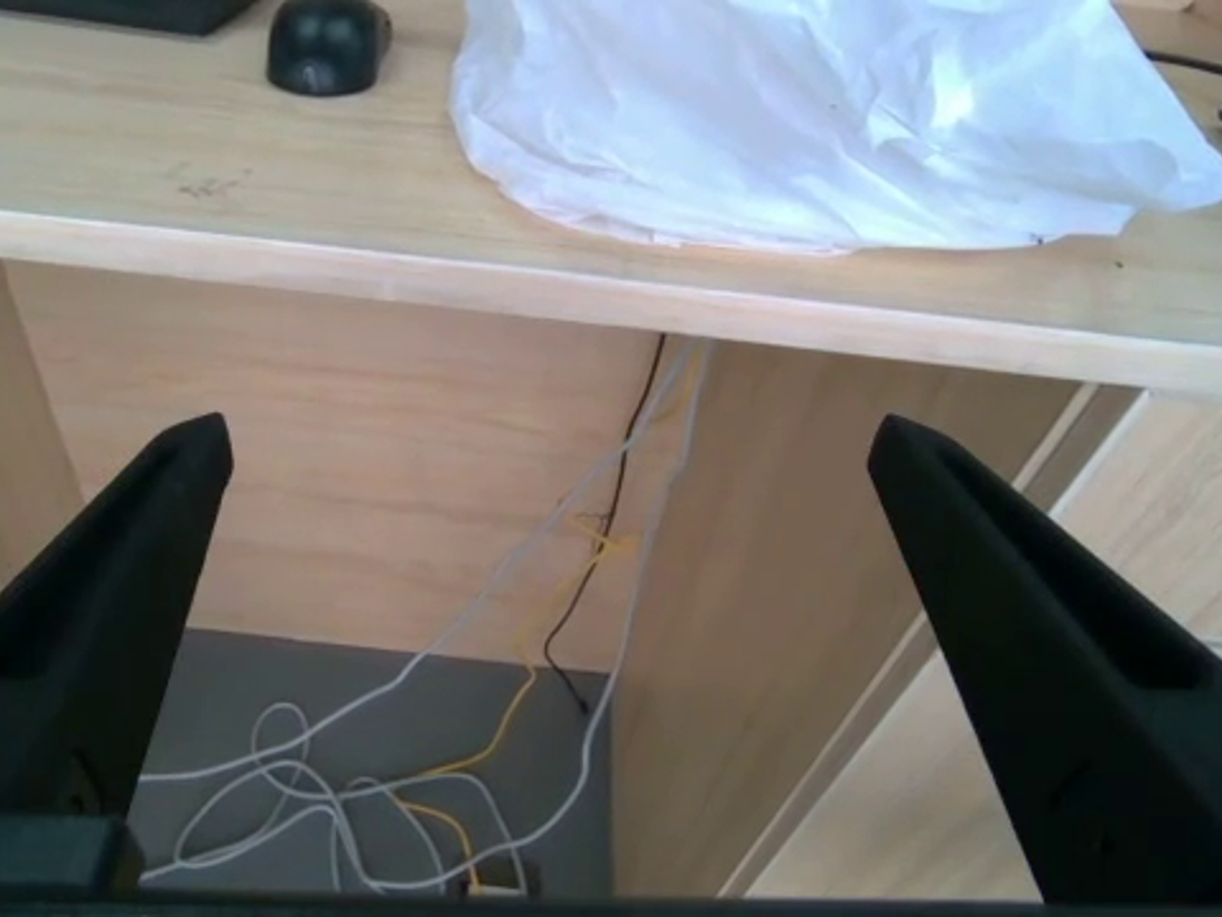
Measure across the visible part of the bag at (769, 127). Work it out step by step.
Actual size ≈ 23.5 cm
Edges: (456, 127), (1197, 127)
Size in the image = 1197 − 456 = 741 px
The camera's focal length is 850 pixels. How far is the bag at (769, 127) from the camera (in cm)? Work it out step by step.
Distance = focal length × actual size / size in the image = 850 × 23.5 / 741 = 27.0 cm
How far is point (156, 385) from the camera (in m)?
0.93
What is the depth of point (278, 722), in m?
1.16
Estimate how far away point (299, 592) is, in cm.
116.9
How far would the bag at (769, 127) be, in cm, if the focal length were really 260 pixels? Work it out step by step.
Distance = focal length × actual size / size in the image = 260 × 23.5 / 741 = 8.2 cm
